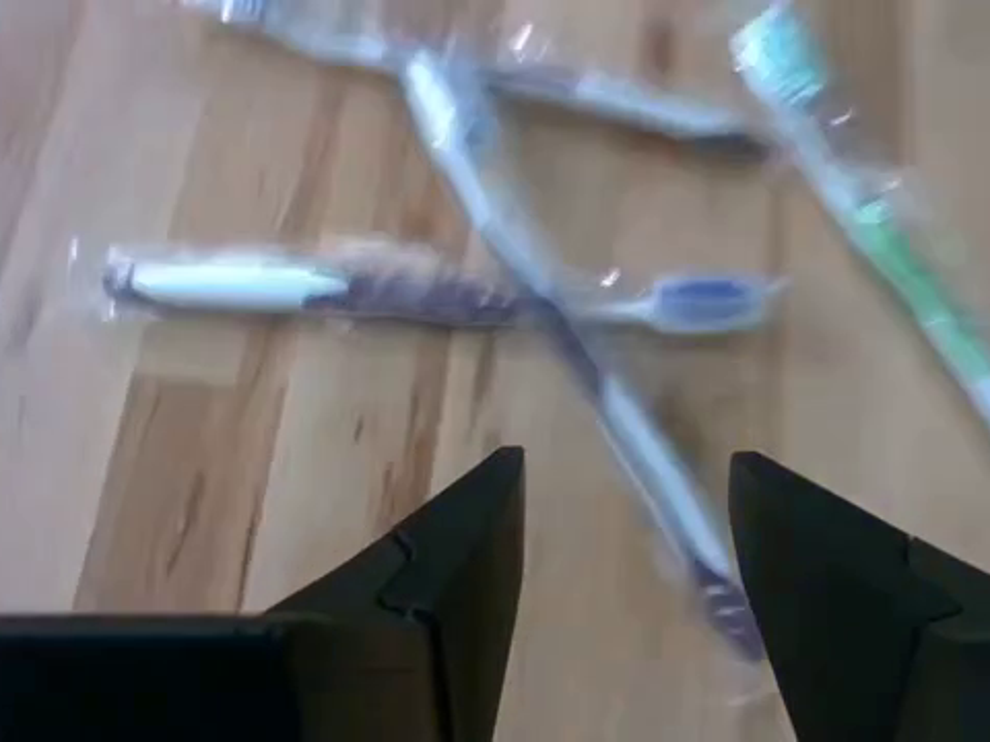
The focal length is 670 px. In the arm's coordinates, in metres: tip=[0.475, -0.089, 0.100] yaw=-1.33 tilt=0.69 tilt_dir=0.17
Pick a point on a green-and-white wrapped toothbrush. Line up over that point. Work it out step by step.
Green-and-white wrapped toothbrush: at (927, 289)
Spot straight below the gripper: (589, 544)
Error right in the image ≈ 0.105 m
Error up in the image ≈ 0.076 m
Image right, in the arm's axes = (cos(yaw), sin(yaw)) = (cos(-1.33), sin(-1.33)) = (0.238, -0.971)
Image up, in the arm's axes = (-sin(yaw), cos(yaw)) = (0.971, 0.238)
Move = error right * image right + error up * image up = 0.105 * (0.238, -0.971) + 0.076 * (0.971, 0.238) = (0.099, -0.084) m
Goal = tip + move = (0.475, -0.089) + (0.099, -0.084) = (0.574, -0.173) m
Length of the move = sqrt(0.099^2 + (-0.084)^2) = 0.130 m
Lined up before moving (within 0.02 m)? 0.130 >= 0.02, so no
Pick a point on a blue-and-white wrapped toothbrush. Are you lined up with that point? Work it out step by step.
Blue-and-white wrapped toothbrush: at (595, 392)
Spot straight below the gripper: (589, 544)
Error right in the image ≈ 0.002 m
Error up in the image ≈ 0.043 m
Image right, in the arm's axes = (cos(yaw), sin(yaw)) = (cos(-1.33), sin(-1.33)) = (0.238, -0.971)
Image up, in the arm's axes = (-sin(yaw), cos(yaw)) = (0.971, 0.238)
Move = error right * image right + error up * image up = 0.002 * (0.238, -0.971) + 0.043 * (0.971, 0.238) = (0.042, 0.008) m
Goal = tip + move = (0.475, -0.089) + (0.042, 0.008) = (0.517, -0.081) m
Length of the move = sqrt(0.042^2 + 0.008^2) = 0.043 m
Lined up (within 0.02 m)? 0.043 >= 0.02, so no
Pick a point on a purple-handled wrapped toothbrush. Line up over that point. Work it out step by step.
Purple-handled wrapped toothbrush: at (419, 293)
Spot straight below the gripper: (589, 544)
Error right in the image ≈ -0.051 m
Error up in the image ≈ 0.071 m
Image right, in the arm's axes = (cos(yaw), sin(yaw)) = (cos(-1.33), sin(-1.33)) = (0.238, -0.971)
Image up, in the arm's axes = (-sin(yaw), cos(yaw)) = (0.971, 0.238)
Move = error right * image right + error up * image up = -0.051 * (0.238, -0.971) + 0.071 * (0.971, 0.238) = (0.057, 0.066) m
Goal = tip + move = (0.475, -0.089) + (0.057, 0.066) = (0.532, -0.023) m
Length of the move = sqrt(0.057^2 + 0.066^2) = 0.087 m
Lined up before moving (within 0.02 m)? 0.087 >= 0.02, so no
